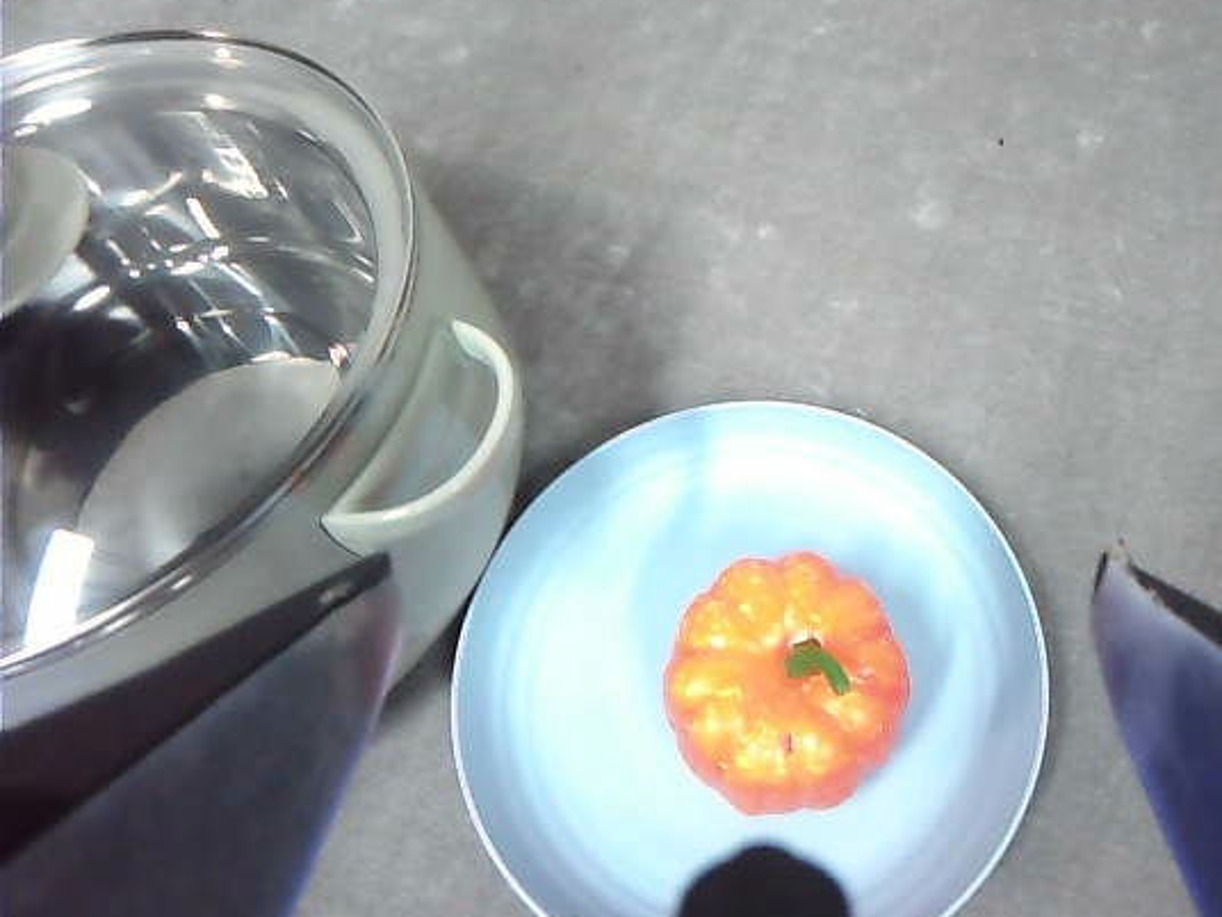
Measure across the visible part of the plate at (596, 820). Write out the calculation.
Physical size ~ 19.9 cm
Opposite edges: (457, 667), (1045, 667)
Size in the image = 1045 - 457 = 588 px
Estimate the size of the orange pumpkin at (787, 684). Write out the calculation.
Physical size ~ 7.3 cm
Opposite edges: (774, 560), (800, 807)
Size in the image = sqrt((800 - 774)**2 + (807 - 560)**2) = 248 px
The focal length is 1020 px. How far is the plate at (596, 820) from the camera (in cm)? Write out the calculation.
Depth = focal length * physical size / size in the image = 1020 * 19.9 / 588 = 34.5 cm
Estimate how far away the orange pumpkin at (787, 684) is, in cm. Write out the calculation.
Depth = focal length * physical size / size in the image = 1020 * 7.3 / 248 = 30.0 cm
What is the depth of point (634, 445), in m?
0.40
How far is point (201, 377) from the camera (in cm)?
42.2
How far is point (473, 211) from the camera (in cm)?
49.6
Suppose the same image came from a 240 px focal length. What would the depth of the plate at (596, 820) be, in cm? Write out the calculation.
Depth = focal length * physical size / size in the image = 240 * 19.9 / 588 = 8.1 cm
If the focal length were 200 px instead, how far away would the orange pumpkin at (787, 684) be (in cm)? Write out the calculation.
Depth = focal length * physical size / size in the image = 200 * 7.3 / 248 = 5.9 cm
